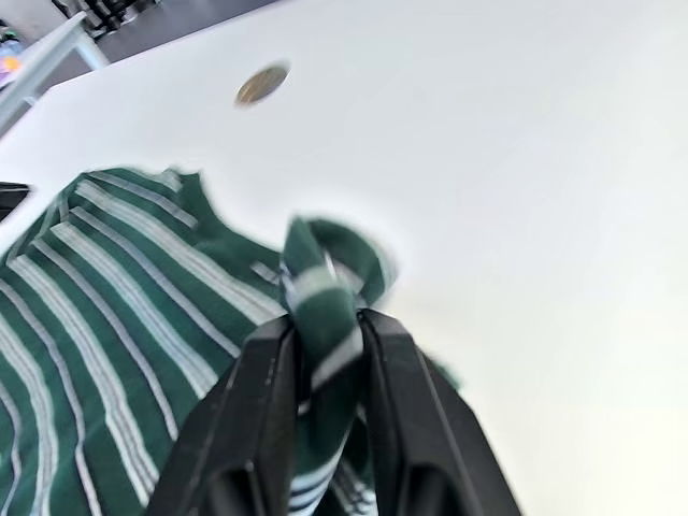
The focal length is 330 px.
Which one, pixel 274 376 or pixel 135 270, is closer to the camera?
pixel 274 376

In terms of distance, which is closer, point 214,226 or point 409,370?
point 409,370

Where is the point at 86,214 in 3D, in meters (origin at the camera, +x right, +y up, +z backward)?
(-0.216, 0.055, -0.275)

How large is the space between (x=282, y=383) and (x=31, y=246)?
0.334 metres

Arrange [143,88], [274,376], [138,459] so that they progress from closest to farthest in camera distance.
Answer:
1. [274,376]
2. [138,459]
3. [143,88]

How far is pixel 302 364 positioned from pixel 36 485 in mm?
181

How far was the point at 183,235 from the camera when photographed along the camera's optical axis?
0.703 feet

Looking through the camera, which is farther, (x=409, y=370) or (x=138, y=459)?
(x=138, y=459)

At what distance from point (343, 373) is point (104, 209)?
0.938 feet

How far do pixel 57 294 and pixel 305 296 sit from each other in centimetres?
24.5

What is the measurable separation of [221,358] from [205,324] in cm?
2.4

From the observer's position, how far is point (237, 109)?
0.291m

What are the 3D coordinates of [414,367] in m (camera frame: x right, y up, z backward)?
(0.015, -0.018, -0.066)

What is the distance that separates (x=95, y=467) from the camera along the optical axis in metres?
0.151

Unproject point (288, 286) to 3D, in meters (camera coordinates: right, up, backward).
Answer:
(-0.013, -0.002, -0.080)

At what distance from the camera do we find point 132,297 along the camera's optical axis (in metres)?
0.202

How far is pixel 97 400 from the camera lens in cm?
16.8

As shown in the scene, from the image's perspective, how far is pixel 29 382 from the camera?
7.53 inches

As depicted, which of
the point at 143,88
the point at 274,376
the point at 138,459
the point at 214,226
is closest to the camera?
the point at 274,376

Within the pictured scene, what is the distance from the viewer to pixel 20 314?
0.230 meters

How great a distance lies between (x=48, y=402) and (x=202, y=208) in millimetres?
142

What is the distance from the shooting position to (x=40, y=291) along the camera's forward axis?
23.5 cm

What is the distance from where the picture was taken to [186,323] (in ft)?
0.569
